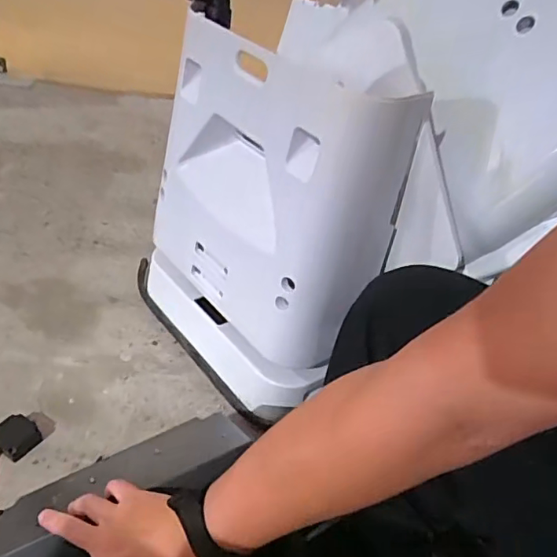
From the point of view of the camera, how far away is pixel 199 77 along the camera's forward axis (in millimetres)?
862

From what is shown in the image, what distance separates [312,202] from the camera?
2.387 feet

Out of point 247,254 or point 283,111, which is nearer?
point 283,111

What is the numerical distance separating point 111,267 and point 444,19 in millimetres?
830

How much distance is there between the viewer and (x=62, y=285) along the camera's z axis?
115.4 centimetres

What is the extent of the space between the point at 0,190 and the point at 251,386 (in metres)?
1.003

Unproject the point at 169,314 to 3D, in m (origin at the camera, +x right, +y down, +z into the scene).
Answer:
(-0.219, 0.073, 1.059)

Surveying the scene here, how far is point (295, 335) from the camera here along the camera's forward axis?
2.713ft

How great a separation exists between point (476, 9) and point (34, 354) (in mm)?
891

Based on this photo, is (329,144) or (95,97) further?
(95,97)

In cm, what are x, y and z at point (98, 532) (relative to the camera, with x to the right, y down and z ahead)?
(-15.0, 21.2, 42.3)

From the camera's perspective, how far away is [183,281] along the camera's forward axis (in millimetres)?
1002

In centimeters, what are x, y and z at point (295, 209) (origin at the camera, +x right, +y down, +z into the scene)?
(2.0, -8.9, 72.9)

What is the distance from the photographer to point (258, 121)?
77.3 cm

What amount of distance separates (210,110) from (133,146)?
104.8 cm

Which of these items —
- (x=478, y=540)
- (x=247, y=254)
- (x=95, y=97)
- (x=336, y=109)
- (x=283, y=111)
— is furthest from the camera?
(x=95, y=97)

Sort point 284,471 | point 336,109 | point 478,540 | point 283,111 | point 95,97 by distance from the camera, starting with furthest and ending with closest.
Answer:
point 95,97 > point 283,111 > point 336,109 > point 478,540 > point 284,471

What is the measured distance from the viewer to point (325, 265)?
781mm

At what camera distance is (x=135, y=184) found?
152.7 centimetres

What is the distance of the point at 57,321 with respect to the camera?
1056 millimetres

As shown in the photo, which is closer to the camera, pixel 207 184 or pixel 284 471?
pixel 284 471

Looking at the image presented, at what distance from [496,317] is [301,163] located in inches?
18.54

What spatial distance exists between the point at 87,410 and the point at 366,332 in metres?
0.577
